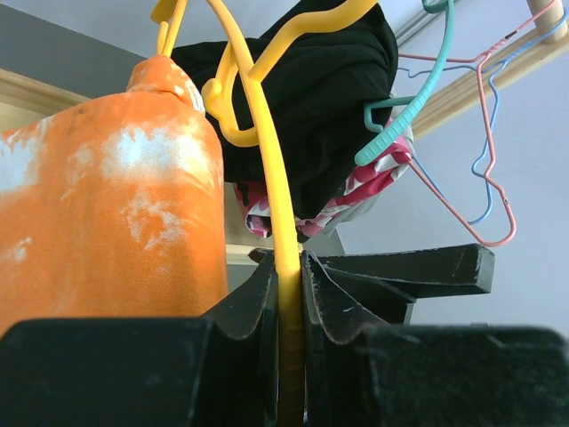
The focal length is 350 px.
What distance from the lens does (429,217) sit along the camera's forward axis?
83.8 centimetres

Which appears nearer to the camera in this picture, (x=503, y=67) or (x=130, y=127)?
(x=130, y=127)

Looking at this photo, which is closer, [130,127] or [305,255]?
[305,255]

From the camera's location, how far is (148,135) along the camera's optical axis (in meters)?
0.20

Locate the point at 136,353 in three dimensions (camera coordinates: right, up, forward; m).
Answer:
(-0.014, -0.013, 0.032)

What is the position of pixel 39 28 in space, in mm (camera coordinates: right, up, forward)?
(-414, 307, 570)

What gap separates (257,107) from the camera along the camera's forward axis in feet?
0.47

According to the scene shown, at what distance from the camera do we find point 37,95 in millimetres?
482

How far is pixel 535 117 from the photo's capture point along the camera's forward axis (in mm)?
705

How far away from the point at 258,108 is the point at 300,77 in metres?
0.22

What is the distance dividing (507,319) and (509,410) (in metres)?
0.85

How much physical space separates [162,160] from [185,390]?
0.578ft

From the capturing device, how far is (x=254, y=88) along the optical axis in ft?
0.49

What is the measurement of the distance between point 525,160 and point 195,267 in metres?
0.78

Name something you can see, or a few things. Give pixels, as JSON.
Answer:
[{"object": "yellow hanger", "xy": [259, 133]}]

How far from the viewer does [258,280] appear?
0.11 metres

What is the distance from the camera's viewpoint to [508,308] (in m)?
0.73

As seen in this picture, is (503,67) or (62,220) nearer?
(62,220)
